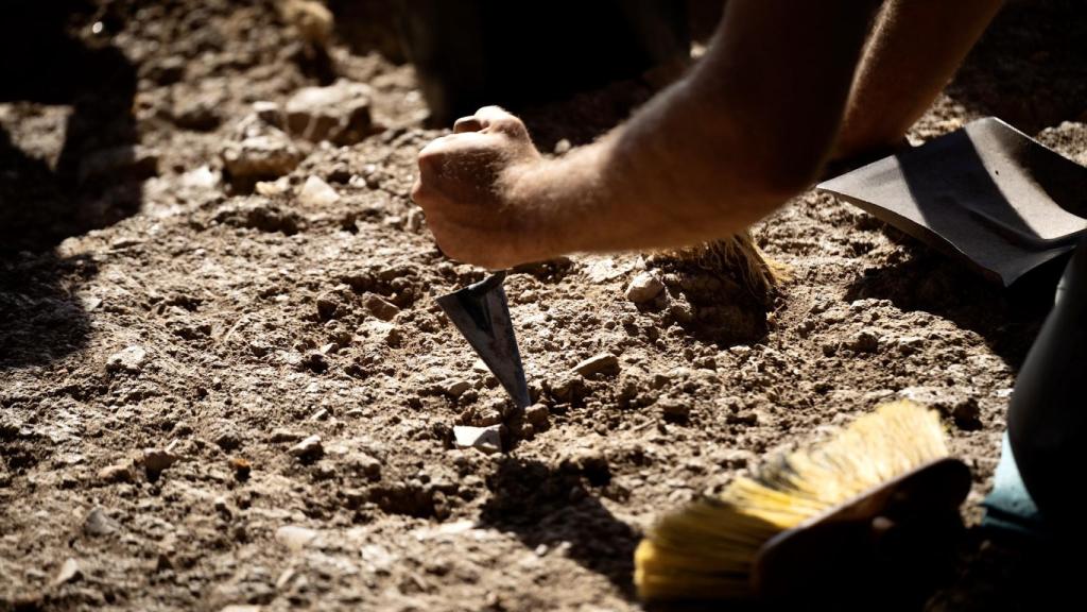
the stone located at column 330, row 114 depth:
145.5 cm.
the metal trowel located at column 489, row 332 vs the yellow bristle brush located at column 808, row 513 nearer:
The yellow bristle brush.
